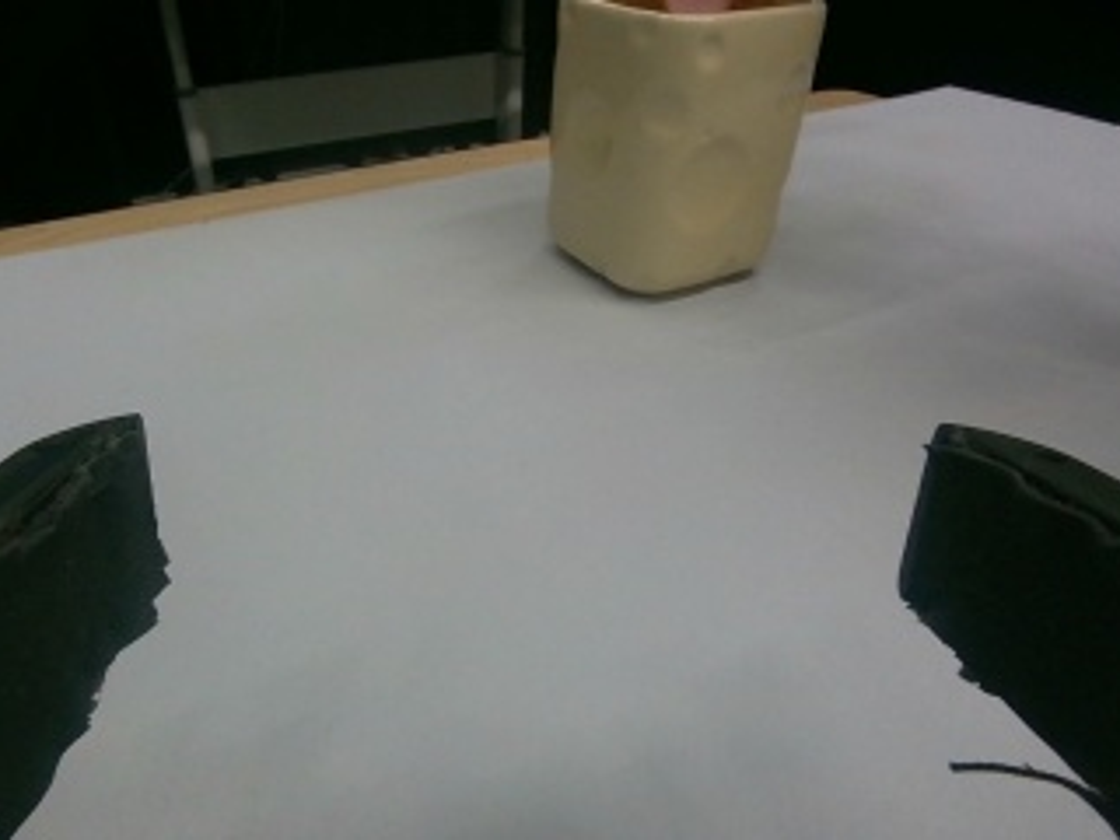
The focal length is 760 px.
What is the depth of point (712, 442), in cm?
25.1
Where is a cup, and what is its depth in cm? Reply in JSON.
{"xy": [680, 148], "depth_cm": 28.5}
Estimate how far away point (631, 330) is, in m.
0.310
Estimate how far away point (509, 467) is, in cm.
24.3
